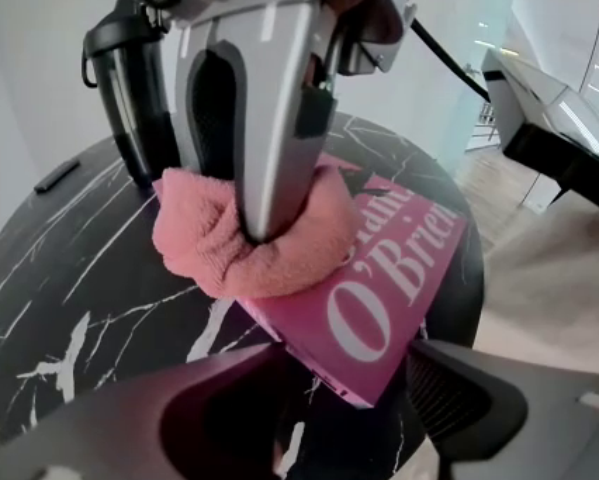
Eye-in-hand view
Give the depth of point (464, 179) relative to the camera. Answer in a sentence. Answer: Point (464, 179) sits about 163.1 cm away.
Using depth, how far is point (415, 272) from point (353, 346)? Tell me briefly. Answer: About 6.7 cm.
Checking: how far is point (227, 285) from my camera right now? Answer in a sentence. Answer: I'd say 11.2 cm.
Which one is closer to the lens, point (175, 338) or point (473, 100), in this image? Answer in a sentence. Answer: It looks like point (175, 338) is nearer.
